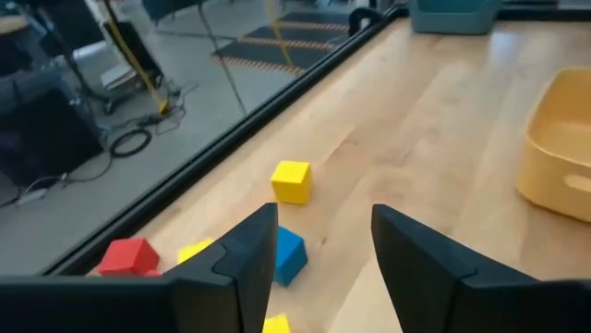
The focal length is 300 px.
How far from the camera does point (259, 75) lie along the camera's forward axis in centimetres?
267.5

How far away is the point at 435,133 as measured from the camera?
1.103 ft

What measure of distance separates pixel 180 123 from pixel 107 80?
94.0cm

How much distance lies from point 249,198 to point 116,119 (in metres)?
2.61

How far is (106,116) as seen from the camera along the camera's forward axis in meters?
2.53

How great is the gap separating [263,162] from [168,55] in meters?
3.72

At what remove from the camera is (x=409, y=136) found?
1.117 ft

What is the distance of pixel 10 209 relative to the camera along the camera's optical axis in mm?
1766

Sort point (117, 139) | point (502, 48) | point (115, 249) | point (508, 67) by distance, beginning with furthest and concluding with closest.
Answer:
point (117, 139) > point (502, 48) > point (508, 67) > point (115, 249)

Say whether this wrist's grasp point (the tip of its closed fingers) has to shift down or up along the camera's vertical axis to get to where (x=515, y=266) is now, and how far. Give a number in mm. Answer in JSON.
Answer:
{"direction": "down", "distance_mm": 50}

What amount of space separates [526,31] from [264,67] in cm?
251.7

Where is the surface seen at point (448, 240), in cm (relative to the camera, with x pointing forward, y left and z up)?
(7.6, -3.8, -1.8)

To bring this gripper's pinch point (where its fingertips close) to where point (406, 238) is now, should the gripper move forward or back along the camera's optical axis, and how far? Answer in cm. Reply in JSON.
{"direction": "back", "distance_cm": 3.1}

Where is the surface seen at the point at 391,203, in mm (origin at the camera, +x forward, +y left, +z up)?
(273, -85, -30)

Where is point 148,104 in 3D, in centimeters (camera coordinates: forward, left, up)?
(255.3, 128.6, 55.6)

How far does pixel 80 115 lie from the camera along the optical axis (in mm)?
1999

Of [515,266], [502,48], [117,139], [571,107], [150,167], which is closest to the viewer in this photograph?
[515,266]

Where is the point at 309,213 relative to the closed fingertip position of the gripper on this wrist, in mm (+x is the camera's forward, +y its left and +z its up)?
(169, -1, -21)

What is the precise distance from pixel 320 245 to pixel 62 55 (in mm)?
2920

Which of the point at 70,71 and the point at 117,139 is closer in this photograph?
the point at 117,139

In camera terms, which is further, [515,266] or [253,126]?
[253,126]

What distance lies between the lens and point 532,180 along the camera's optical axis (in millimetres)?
232

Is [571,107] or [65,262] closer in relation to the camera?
[65,262]

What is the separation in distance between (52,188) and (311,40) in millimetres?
2584

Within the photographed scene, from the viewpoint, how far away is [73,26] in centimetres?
232.2

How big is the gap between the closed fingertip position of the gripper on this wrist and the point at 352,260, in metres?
0.14

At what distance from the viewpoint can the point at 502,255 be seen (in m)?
0.22
